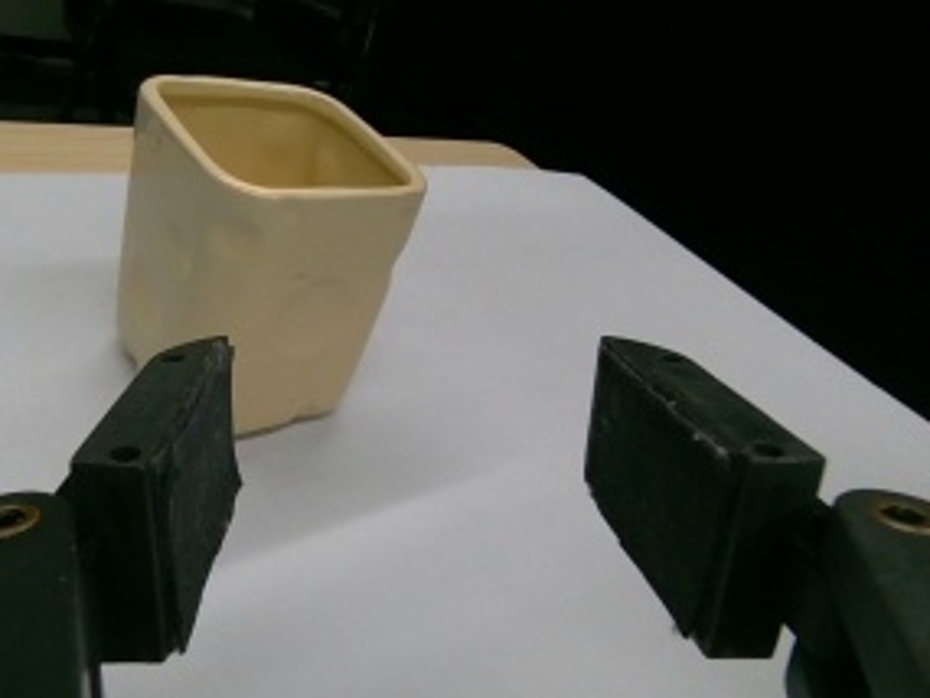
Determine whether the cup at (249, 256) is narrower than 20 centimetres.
Yes.

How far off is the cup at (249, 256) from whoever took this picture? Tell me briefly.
The distance between the lens and the cup at (249, 256) is 21.6 centimetres.

